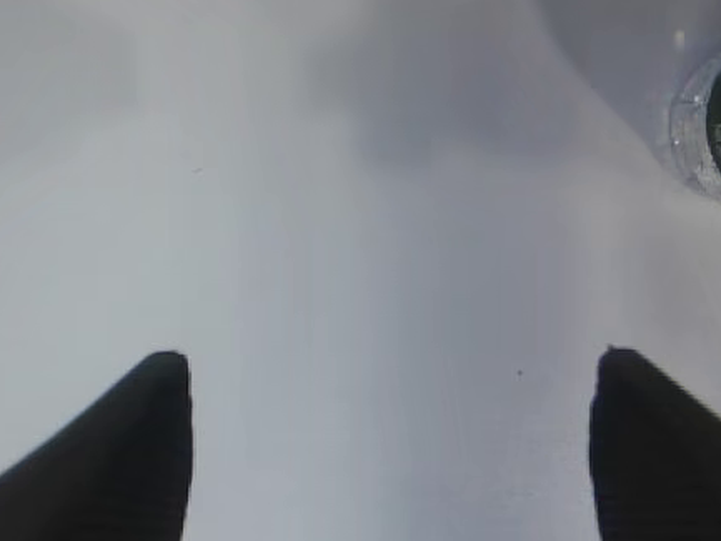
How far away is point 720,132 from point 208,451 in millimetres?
198

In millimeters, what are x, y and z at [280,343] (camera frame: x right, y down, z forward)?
(-27, 24, 279)

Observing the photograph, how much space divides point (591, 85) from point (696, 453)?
0.224 meters

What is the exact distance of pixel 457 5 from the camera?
280 millimetres

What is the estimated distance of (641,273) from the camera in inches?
11.77

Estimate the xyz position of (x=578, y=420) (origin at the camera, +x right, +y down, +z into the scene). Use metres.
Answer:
(0.078, 0.053, 0.298)

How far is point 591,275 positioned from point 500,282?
35mm

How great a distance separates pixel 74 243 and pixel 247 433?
84 millimetres

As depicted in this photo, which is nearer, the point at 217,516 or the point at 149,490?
the point at 149,490

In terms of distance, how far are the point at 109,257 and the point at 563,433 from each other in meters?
0.168

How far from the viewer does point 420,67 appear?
28.0 cm

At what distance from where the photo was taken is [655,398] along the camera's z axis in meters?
0.102

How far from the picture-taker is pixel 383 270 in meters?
0.283

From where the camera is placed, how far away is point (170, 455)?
0.111 meters

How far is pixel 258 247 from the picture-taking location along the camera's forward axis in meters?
0.275

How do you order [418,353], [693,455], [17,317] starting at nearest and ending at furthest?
[693,455] < [17,317] < [418,353]

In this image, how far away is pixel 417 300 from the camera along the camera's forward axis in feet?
0.936

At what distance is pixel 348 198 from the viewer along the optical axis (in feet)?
0.915

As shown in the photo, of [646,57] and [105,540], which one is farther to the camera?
[646,57]

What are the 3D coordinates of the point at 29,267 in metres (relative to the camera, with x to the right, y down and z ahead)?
(-0.105, -0.001, 0.264)

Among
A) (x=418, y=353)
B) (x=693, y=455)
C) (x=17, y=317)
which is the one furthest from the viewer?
(x=418, y=353)

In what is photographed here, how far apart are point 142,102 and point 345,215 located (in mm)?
76
